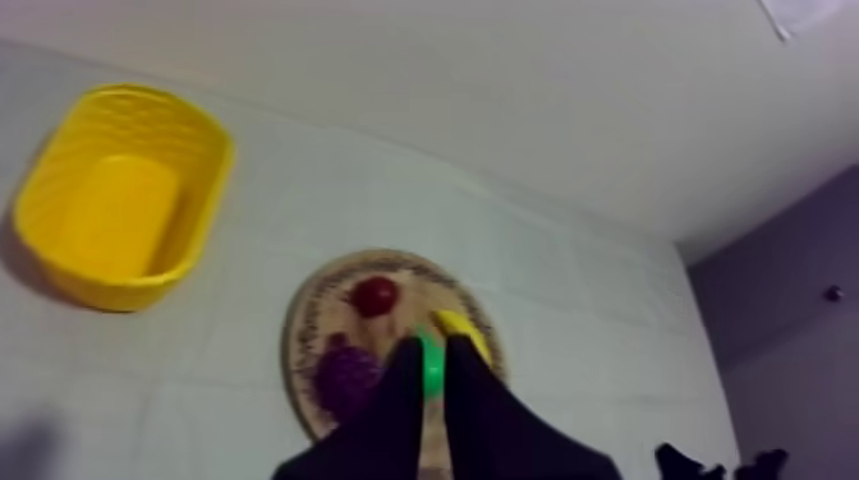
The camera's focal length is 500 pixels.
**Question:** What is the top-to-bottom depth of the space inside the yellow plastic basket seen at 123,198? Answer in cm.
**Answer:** 11.0

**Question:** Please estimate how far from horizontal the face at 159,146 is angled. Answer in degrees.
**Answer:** 79

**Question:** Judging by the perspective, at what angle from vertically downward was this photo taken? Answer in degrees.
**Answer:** 47

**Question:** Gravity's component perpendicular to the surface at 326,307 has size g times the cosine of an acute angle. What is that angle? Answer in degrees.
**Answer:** 8

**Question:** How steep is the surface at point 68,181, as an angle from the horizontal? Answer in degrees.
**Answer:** 77

